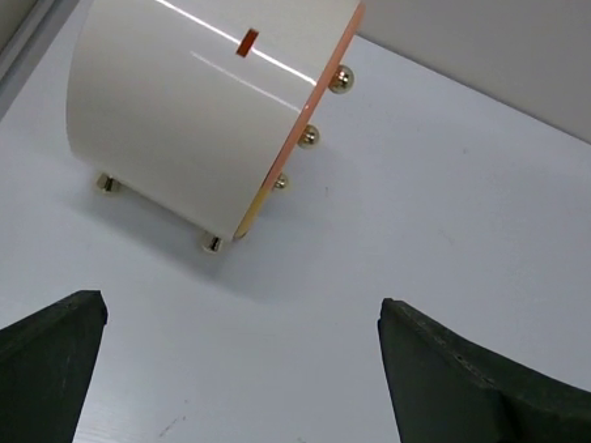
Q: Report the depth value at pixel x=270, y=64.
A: 36.2 cm
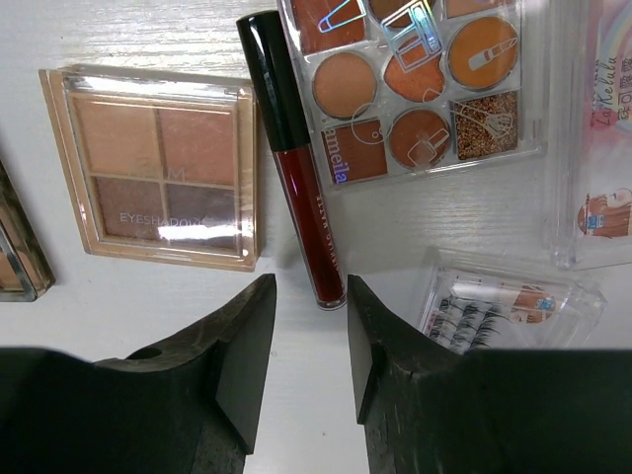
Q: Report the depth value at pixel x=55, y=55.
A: 12.5 cm
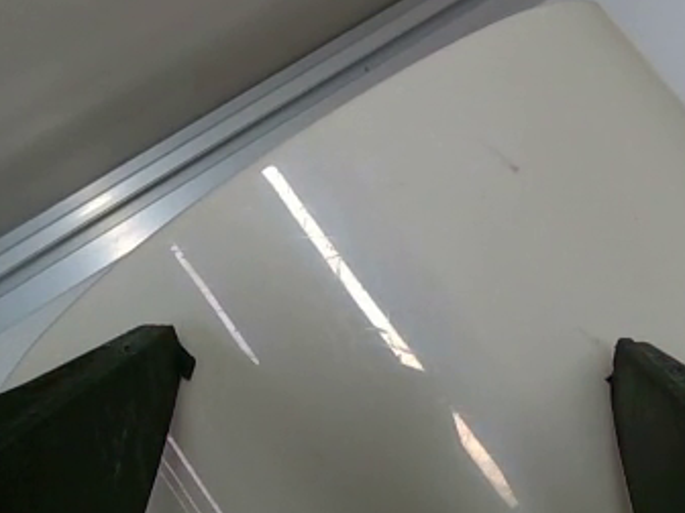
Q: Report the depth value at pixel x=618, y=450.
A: 14.6 cm
